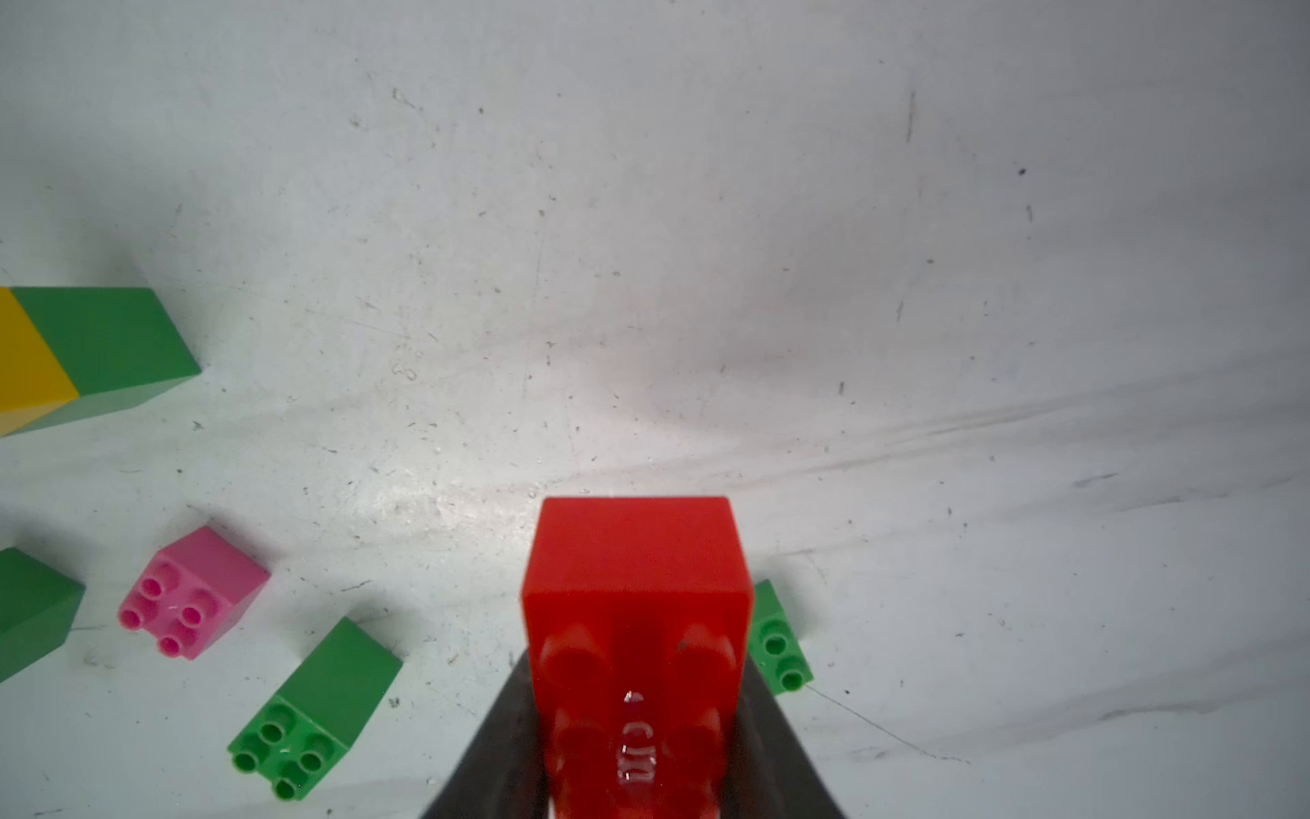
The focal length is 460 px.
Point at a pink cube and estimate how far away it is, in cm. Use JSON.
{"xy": [198, 587], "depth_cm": 16.8}
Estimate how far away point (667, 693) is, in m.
0.068
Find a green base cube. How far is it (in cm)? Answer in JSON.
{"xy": [307, 726], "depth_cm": 15.7}
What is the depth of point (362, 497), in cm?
18.1
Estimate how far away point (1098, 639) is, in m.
0.193
